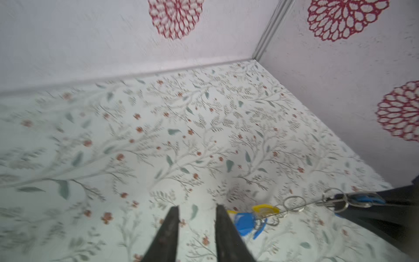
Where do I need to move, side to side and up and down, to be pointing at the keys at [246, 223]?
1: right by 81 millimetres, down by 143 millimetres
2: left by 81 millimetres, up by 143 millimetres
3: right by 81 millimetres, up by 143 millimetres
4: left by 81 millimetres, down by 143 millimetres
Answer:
1
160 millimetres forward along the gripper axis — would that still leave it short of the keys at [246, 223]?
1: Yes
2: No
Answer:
2
